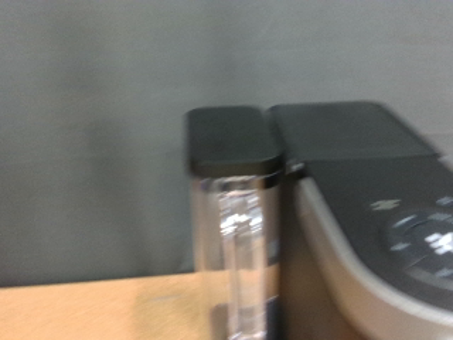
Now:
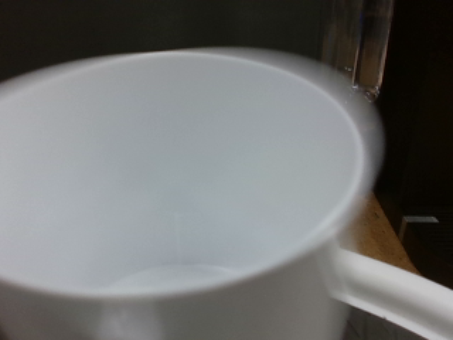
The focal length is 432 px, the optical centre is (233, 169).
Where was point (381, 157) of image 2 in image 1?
out of view
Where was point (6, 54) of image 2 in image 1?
out of view
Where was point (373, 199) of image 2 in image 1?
out of view
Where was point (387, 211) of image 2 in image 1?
out of view
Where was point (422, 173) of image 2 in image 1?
out of view
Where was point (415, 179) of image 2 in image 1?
out of view
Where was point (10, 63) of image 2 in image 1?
out of view
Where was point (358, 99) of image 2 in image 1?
out of view
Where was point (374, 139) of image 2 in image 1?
out of view
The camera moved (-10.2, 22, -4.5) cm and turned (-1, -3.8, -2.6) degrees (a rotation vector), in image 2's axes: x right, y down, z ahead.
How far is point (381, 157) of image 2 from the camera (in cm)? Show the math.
Same point in image 1: out of view, so can't triangulate
Estimated depth ≈ 49.4 cm
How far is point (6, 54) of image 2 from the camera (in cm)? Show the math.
Same point in image 1: out of view, so can't triangulate
Estimated depth ≈ 66.0 cm
